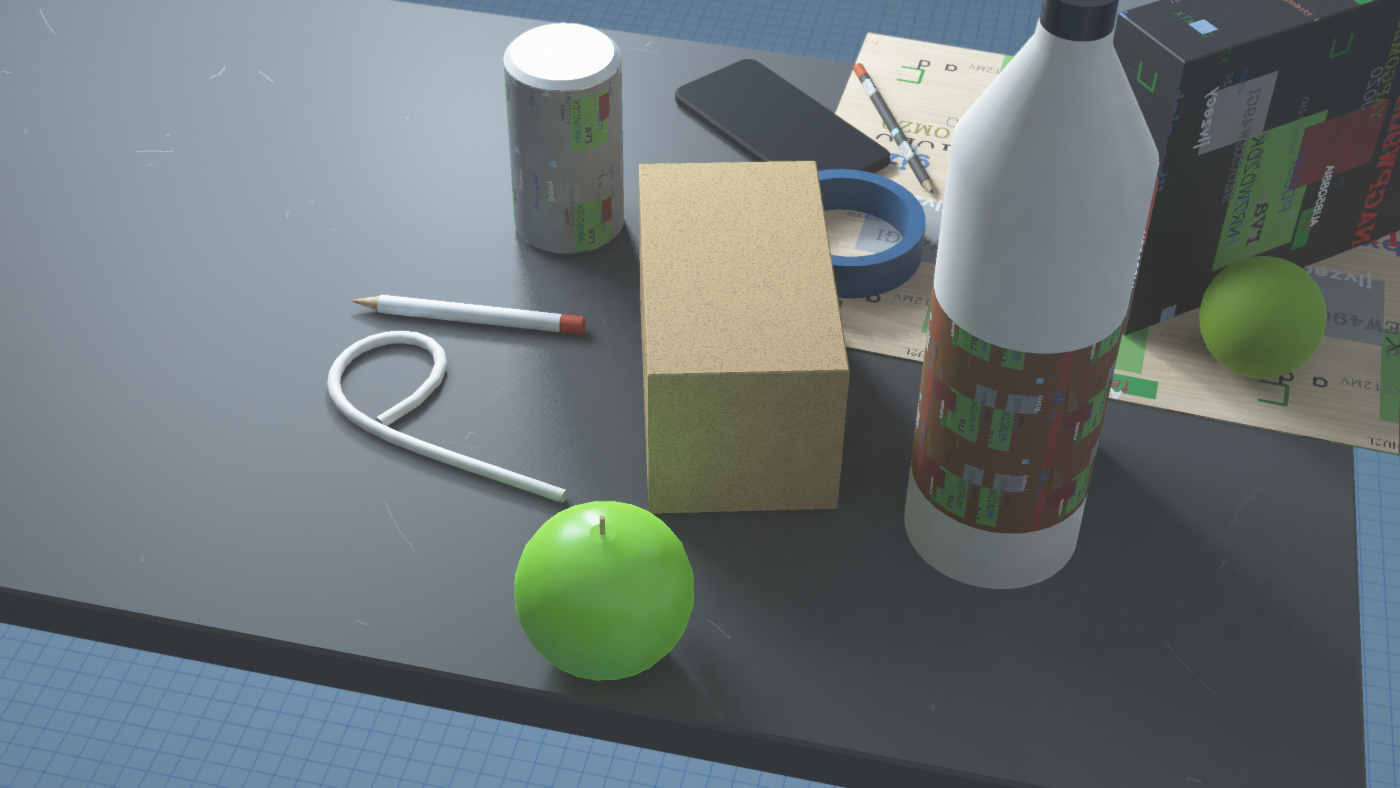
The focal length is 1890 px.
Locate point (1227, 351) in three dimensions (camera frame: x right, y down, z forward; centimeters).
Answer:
(28.4, -2.3, 101.9)

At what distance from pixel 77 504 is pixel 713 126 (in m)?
0.467

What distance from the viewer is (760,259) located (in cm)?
96.5

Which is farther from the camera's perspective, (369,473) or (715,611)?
(369,473)

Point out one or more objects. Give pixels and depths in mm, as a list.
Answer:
- pen [475,314]: 1067 mm

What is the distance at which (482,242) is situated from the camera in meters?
1.128

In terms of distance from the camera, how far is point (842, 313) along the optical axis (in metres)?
1.083

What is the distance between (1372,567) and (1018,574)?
1450 mm

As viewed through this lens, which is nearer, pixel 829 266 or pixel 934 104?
pixel 829 266

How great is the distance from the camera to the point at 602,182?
109.1cm

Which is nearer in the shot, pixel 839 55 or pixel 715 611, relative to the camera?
pixel 715 611

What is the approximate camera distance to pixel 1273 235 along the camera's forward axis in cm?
108.2

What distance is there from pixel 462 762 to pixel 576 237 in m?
1.032

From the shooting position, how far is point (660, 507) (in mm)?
961

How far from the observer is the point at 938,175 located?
1182 millimetres

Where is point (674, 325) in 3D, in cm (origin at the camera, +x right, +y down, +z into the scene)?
(-1.2, -3.4, 92.6)

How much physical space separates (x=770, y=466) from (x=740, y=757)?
149mm

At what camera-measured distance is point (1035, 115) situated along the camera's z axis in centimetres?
76.8
